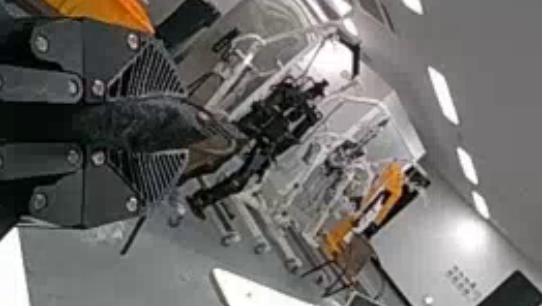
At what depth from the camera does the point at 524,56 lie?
10.721 ft

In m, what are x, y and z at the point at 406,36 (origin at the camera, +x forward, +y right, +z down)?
(5.176, 1.631, -1.407)

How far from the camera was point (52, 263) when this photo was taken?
6.317 feet

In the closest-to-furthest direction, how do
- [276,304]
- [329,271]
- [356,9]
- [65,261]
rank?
[276,304] < [65,261] < [329,271] < [356,9]

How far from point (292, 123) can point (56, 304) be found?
1.95m

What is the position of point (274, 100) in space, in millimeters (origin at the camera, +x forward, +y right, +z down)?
(3158, 29, -372)

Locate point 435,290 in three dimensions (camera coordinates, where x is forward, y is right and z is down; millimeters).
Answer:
(7700, 2870, 2400)

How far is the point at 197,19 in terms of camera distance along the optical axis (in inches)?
211.20

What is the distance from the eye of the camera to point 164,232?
2864mm

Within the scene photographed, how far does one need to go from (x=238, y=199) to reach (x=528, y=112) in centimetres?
287.9

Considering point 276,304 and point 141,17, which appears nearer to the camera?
point 276,304

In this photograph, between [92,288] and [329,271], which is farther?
[329,271]

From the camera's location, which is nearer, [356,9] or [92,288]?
[92,288]

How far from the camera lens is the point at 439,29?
13.937 ft

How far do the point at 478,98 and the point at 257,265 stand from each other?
2951 mm

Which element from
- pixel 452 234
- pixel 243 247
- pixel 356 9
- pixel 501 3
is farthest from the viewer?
pixel 452 234

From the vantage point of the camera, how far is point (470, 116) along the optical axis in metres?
5.30

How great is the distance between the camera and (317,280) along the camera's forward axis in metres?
4.92

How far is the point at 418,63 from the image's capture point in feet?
17.97

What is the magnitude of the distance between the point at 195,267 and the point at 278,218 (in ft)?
7.94

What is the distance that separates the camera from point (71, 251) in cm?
206.0

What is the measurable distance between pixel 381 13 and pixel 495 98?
181.0 centimetres

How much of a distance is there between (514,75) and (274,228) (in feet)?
9.08
